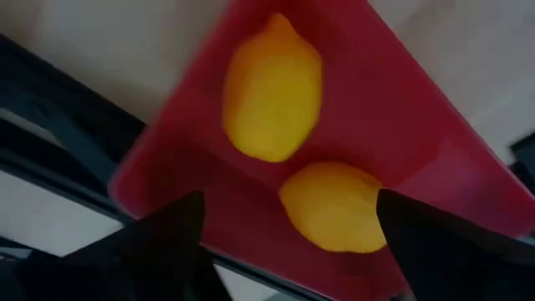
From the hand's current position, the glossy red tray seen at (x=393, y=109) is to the right.
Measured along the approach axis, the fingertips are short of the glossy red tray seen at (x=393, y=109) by 3 inches.
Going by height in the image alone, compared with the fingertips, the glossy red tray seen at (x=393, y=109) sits higher.
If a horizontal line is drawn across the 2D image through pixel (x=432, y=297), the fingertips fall above it.
